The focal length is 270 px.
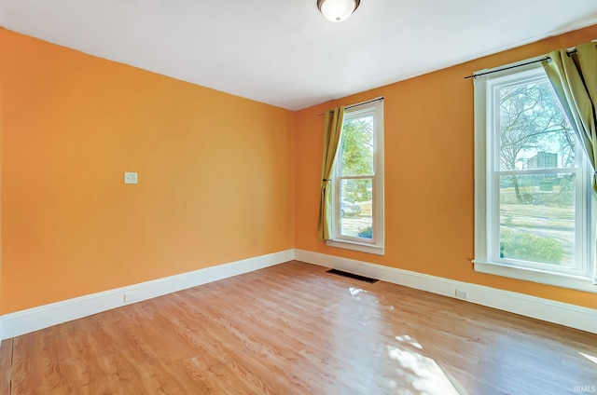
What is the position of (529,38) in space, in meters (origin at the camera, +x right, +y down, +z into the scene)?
(2.06, -1.42, 2.37)

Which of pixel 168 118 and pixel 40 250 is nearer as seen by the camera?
pixel 40 250

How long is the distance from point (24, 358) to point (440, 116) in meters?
4.28

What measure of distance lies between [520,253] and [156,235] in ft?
12.5

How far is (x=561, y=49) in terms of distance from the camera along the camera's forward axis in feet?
7.29

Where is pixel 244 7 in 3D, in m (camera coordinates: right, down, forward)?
(-0.39, -1.39, 1.94)

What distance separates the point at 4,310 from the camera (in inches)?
85.4

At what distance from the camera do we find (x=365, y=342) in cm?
209

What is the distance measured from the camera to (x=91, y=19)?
205 centimetres

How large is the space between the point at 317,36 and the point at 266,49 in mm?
521

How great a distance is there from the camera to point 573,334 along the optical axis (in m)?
2.15

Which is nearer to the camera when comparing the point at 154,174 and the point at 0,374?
the point at 0,374

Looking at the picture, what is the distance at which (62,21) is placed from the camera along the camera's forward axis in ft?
6.81

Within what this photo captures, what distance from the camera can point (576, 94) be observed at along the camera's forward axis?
7.07 ft

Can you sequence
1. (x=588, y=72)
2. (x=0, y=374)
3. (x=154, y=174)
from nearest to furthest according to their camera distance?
(x=0, y=374), (x=588, y=72), (x=154, y=174)

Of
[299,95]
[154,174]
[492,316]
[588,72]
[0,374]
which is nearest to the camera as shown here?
[0,374]

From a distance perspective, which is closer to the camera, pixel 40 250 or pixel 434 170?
pixel 40 250

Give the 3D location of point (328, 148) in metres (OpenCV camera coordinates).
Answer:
(0.46, -0.74, 4.03)

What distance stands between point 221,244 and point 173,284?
0.76 meters

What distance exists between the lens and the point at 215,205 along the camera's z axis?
3.58 meters

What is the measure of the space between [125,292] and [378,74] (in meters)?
3.71

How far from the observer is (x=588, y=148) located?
213 cm

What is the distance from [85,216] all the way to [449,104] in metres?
3.94
